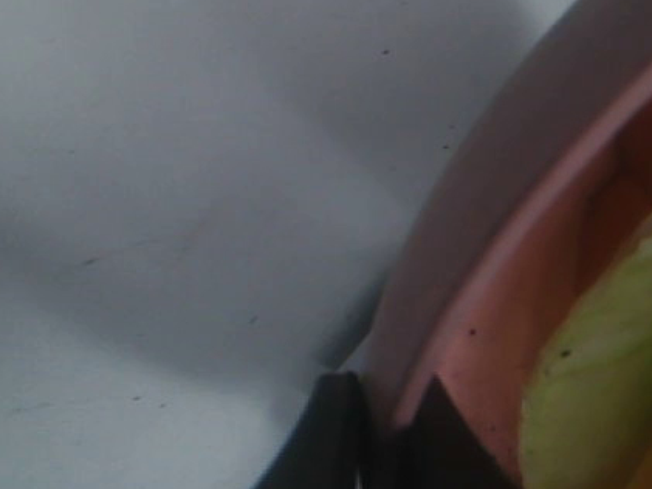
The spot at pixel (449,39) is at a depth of 11 inches.
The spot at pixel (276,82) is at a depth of 10 inches.
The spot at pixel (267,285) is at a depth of 12 inches.
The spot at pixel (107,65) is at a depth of 9 inches.
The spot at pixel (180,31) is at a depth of 9 inches.
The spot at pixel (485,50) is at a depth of 12 inches.
